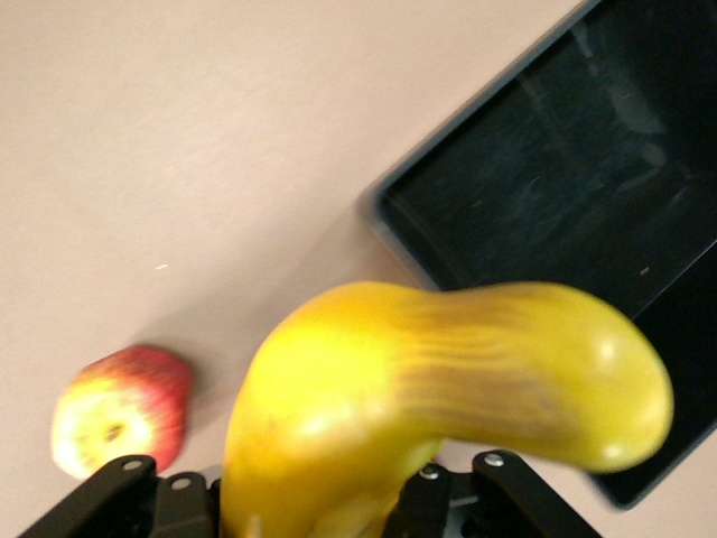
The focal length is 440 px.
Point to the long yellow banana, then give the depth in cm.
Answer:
(448, 392), 10.5 cm

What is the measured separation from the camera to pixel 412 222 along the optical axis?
0.300 meters

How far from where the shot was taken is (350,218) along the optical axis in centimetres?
29.3

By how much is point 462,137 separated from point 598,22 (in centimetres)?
12.9

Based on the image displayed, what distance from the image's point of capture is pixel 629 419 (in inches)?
3.71

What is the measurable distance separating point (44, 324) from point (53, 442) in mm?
79

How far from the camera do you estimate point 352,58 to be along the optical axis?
277mm

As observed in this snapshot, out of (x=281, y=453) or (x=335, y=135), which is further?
(x=335, y=135)

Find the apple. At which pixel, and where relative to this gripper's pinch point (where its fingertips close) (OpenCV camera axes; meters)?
(117, 408), offset (-0.119, 0.009, 0.063)

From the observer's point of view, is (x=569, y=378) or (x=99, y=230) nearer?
(x=569, y=378)

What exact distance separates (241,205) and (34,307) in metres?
0.140

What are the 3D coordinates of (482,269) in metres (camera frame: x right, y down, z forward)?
(0.087, -0.003, 0.316)

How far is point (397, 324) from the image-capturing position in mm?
118

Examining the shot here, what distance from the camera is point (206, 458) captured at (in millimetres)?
302

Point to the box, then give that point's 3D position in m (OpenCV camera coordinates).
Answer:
(583,192), at (0.165, -0.061, 0.321)

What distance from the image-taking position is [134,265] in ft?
0.890

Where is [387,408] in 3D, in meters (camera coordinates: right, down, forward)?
(0.006, 0.033, 0.106)

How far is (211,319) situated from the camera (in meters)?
0.286

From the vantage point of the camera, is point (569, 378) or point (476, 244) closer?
point (569, 378)

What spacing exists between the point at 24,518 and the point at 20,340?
12.1 cm
